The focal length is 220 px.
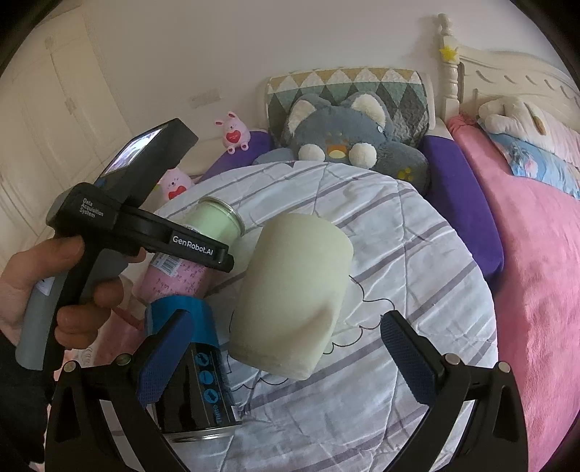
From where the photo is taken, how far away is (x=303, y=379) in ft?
0.403

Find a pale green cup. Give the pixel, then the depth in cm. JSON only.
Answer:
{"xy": [294, 291], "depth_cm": 13.1}

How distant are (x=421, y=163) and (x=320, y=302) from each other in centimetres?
61.3

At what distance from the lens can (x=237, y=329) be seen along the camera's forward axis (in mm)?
131

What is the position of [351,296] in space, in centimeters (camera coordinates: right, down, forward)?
(5.5, 4.0, 18.2)

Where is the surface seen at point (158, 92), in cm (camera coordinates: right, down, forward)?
(-87.3, -106.1, 106.6)

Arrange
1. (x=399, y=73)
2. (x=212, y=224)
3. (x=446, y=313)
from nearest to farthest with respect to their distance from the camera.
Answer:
(x=446, y=313) → (x=212, y=224) → (x=399, y=73)

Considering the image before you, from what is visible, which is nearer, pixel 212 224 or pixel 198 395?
pixel 198 395

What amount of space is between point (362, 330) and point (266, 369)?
0.084 meters

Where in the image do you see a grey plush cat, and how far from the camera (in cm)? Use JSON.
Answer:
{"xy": [348, 145], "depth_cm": 65.8}

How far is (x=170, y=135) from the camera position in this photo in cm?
12.3

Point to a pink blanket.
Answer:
(537, 272)

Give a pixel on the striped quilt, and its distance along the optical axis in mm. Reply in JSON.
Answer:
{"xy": [399, 254], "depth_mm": 194}

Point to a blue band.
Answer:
(203,322)

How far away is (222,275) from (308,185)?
6.46 inches

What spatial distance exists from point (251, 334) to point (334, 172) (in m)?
0.256

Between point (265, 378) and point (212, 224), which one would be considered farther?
point (212, 224)

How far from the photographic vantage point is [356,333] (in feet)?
0.526

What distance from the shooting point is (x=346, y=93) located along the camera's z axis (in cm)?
66.6

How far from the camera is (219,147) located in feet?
3.902

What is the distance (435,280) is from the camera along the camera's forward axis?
16.7cm

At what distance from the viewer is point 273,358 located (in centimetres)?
11.5
